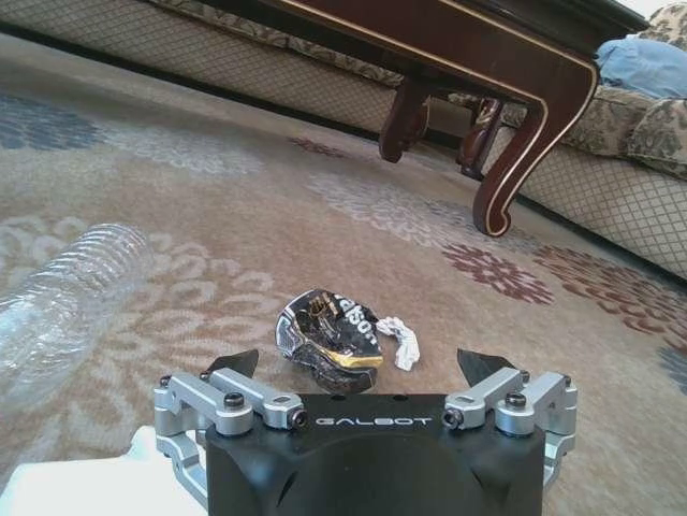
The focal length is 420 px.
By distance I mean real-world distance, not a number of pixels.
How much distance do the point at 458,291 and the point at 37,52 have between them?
5.238 feet

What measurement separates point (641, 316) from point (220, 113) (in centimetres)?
130.9

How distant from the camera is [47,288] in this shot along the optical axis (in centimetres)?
27.4

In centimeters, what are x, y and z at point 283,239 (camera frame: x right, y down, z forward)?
(-7.7, -3.0, 60.2)

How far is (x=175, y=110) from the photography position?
1218mm

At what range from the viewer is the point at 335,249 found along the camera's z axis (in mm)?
626

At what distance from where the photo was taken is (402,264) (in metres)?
0.653

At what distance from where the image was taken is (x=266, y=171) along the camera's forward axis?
2.978 ft

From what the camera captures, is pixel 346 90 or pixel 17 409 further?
pixel 346 90

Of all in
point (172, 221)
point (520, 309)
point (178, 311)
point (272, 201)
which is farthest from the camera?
point (272, 201)

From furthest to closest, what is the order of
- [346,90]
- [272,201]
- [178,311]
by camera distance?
[346,90] > [272,201] > [178,311]

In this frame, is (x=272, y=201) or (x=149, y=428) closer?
(x=149, y=428)

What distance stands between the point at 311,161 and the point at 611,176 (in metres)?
0.903

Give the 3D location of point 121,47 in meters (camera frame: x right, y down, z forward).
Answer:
(-0.824, -0.811, 1.592)

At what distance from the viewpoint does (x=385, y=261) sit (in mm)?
646

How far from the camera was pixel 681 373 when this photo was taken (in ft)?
1.982

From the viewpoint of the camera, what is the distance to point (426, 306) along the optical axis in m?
0.546

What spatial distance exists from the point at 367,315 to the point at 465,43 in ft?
2.107

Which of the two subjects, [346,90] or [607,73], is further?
[346,90]

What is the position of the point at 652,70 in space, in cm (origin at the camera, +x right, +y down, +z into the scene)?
(101.9, -61.6, 135.3)

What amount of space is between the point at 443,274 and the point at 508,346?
181 millimetres

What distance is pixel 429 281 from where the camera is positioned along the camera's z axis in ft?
2.057

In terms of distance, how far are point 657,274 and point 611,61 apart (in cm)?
71.1
